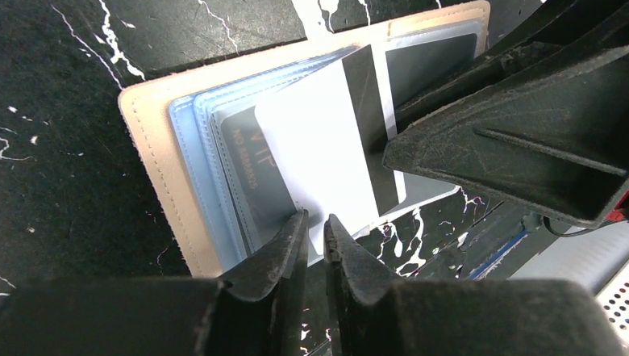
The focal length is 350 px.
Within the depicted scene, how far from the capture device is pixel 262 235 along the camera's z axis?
144mm

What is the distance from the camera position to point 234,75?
11.3 centimetres

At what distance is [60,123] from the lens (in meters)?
0.098

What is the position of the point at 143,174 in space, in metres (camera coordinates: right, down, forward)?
(-0.057, -0.001, 0.116)

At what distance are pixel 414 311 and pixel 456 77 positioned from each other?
5.28 inches

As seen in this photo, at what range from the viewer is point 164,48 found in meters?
0.103

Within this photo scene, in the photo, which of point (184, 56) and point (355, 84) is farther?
point (355, 84)

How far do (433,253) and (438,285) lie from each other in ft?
0.748

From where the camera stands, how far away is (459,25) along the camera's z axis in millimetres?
152

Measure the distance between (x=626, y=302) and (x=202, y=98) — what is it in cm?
77.9

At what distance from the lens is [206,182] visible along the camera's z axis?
12.1cm

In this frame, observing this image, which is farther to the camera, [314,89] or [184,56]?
[314,89]

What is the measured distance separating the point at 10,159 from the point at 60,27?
0.039m

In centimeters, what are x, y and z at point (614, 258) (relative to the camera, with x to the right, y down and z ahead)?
(51.2, 13.8, 58.2)

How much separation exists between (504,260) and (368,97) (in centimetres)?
26.0

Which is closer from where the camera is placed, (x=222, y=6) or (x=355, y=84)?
(x=222, y=6)

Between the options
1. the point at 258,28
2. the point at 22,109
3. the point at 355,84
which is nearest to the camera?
the point at 22,109

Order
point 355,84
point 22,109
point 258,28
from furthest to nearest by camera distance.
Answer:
point 355,84 > point 258,28 > point 22,109

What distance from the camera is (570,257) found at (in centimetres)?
43.7

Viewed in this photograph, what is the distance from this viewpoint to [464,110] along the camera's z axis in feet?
0.408

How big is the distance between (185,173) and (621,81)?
143 millimetres

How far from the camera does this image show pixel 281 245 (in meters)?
0.103

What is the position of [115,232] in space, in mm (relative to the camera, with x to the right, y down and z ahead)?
(-68, 19, 120)
